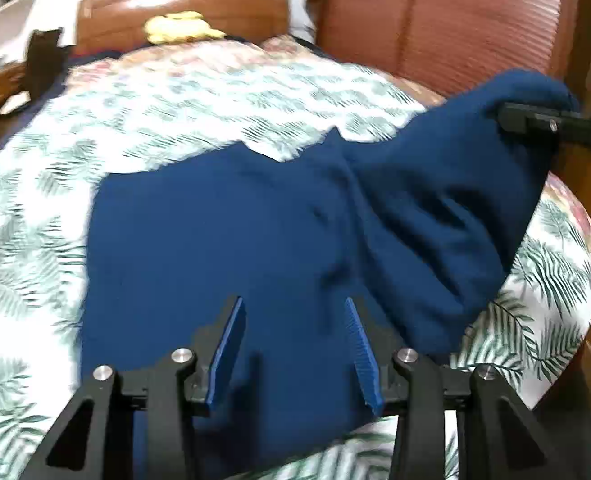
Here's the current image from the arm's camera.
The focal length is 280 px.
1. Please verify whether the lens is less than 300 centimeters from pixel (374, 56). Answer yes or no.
yes
